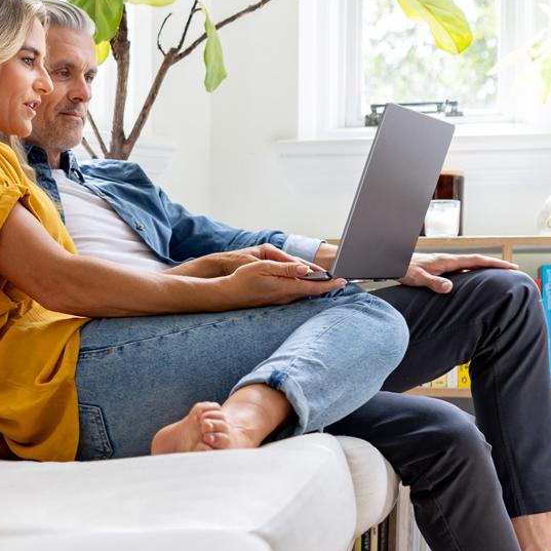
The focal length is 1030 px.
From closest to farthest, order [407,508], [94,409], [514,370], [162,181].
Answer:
1. [94,409]
2. [514,370]
3. [407,508]
4. [162,181]

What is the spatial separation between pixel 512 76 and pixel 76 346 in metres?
2.00

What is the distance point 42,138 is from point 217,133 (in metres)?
1.07

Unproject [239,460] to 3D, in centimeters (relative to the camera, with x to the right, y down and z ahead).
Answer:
(-3, 16, 90)

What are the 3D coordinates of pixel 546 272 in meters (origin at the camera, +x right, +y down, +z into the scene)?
(0.61, -0.01, 2.36)

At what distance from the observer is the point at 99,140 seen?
7.55 ft

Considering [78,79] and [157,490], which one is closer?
[157,490]

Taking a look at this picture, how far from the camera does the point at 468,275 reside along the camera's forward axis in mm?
1782

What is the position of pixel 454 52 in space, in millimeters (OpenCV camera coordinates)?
(387, -484, 2270)

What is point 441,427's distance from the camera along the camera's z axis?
1.49 meters

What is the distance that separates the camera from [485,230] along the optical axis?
2734 millimetres

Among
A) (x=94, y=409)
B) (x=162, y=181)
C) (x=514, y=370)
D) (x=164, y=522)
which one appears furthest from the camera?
(x=162, y=181)

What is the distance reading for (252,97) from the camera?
2896mm

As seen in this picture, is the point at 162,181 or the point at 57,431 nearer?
the point at 57,431

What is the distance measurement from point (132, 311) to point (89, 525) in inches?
25.2

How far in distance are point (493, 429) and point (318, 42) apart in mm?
1554

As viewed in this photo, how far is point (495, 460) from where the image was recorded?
1.73m

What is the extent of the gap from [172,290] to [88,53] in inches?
31.8

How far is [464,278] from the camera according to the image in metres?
1.78

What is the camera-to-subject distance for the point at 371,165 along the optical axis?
146cm

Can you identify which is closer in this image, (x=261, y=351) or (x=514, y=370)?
(x=261, y=351)

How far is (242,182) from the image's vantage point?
2900mm

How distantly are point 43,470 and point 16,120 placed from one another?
28.6 inches
